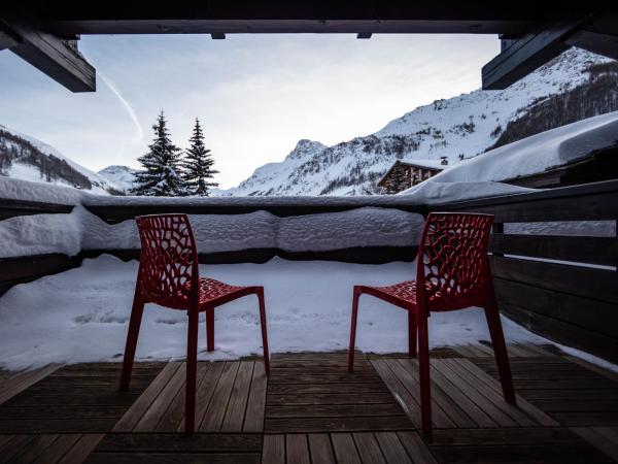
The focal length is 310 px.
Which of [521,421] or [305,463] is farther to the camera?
[521,421]

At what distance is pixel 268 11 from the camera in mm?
2137

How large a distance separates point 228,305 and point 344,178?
73.0 m

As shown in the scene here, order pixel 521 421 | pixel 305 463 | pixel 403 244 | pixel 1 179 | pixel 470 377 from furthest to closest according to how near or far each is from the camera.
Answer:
pixel 403 244 → pixel 1 179 → pixel 470 377 → pixel 521 421 → pixel 305 463

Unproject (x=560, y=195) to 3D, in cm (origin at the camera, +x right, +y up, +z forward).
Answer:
(167, 24, 203)

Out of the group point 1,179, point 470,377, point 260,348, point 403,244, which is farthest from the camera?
point 403,244

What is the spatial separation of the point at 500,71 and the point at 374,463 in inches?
113

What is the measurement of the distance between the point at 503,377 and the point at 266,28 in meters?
2.70

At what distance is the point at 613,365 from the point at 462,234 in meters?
1.43

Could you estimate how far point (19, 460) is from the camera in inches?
45.7

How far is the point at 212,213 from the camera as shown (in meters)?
3.76

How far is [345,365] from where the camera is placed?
194 cm

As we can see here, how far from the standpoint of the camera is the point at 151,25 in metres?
2.22

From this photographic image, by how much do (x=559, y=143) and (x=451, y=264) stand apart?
8.10 feet

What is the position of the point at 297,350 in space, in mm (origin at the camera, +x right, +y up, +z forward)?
(-84, -834, 2168)

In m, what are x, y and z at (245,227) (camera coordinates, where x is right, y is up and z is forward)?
(-0.76, 0.06, 3.70)

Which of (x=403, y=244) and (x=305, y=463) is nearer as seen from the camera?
(x=305, y=463)

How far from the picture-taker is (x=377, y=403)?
1527mm

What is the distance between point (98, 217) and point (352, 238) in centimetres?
307

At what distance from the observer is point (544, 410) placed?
4.83 ft

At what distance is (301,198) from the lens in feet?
12.3

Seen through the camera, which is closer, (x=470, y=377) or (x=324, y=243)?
(x=470, y=377)

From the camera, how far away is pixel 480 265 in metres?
1.42
